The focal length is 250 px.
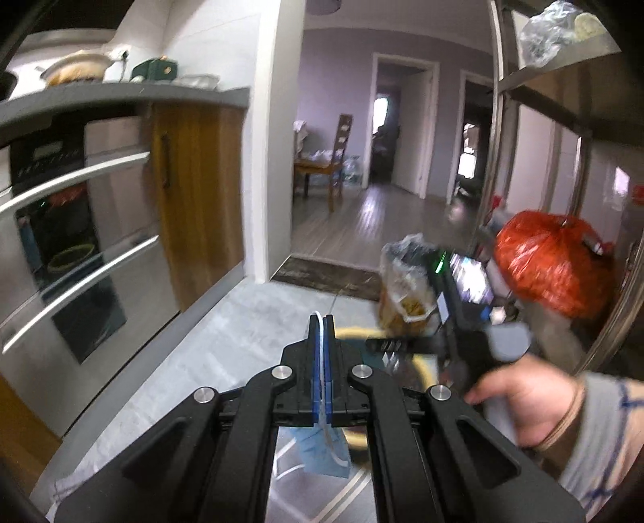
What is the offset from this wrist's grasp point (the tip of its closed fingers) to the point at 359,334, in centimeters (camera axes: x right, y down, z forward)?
(8.4, 11.1, 36.5)

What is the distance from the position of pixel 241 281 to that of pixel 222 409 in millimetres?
1083

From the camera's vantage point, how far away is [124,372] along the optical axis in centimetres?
48.0

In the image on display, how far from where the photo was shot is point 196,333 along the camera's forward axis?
0.781m

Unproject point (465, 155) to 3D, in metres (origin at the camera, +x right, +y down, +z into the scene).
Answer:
(2.480, -1.848, 3.368)

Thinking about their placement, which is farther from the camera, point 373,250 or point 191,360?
point 373,250

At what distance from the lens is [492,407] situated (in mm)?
136

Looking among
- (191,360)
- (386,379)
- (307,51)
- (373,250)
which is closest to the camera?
(386,379)

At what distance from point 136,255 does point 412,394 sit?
2.004 ft

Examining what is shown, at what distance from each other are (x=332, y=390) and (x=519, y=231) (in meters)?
0.533

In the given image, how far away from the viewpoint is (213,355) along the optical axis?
71.1cm

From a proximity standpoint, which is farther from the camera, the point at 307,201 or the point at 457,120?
the point at 457,120

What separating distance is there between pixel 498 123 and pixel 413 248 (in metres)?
0.545

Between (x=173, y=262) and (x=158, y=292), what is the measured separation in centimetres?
10.3

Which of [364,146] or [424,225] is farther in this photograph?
[364,146]

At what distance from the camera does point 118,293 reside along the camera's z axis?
0.459 meters

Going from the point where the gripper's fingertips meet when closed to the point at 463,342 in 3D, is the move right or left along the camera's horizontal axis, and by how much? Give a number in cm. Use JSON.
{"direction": "right", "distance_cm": 10.6}

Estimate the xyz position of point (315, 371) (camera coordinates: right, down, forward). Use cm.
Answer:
(-0.1, 3.7, 8.0)

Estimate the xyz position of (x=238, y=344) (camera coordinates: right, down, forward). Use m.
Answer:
(-0.267, 0.269, 0.768)

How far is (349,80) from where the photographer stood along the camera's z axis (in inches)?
108.16

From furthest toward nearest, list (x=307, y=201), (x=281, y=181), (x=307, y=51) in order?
(x=307, y=51)
(x=307, y=201)
(x=281, y=181)

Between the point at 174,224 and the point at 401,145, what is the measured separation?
12.510 ft

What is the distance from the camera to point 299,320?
2.968 ft

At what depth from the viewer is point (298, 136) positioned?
2.745 metres

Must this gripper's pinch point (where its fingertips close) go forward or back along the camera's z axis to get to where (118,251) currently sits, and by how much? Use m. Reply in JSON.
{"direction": "forward", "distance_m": 0.314}

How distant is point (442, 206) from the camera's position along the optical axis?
2.943 m

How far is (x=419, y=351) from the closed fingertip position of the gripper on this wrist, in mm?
104
